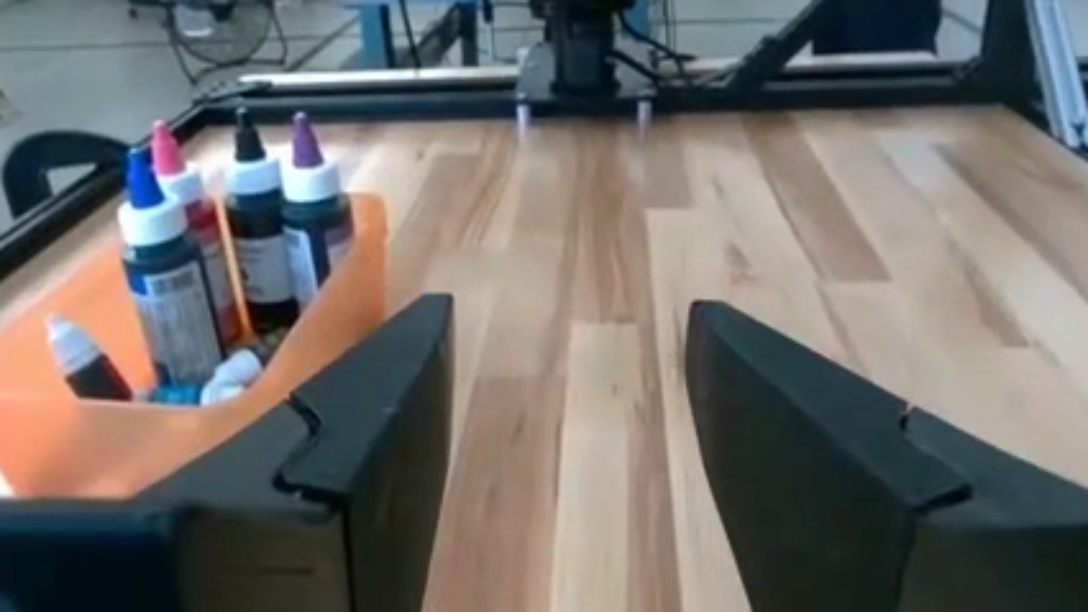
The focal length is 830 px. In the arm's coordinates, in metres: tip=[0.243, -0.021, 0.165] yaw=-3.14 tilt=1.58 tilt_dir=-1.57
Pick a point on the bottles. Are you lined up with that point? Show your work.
Bottles: pixel (264, 249)
Going straight down, the gripper lands: below the picture
Offset right in the picture ≈ -0.141 m
Offset up in the picture ≈ 0.287 m
Picture right, in the arm's axes = (cos(yaw), sin(yaw)) = (cos(-3.14), sin(-3.14)) = (-1.000, -0.002)
Picture up, in the arm's axes = (-sin(yaw), cos(yaw)) = (0.002, -1.000)
Move = offset right × picture right + offset up × picture up = -0.141 × (-1.000, -0.002) + 0.287 × (0.002, -1.000) = (0.142, -0.287) m
Target = tip + move = (0.243, -0.021) + (0.142, -0.287) = (0.385, -0.308) m
Length of the move = √(0.142² + (-0.287)²) = 0.320 m
Lined up (within 0.02 m)? 0.320 ≥ 0.02, so no
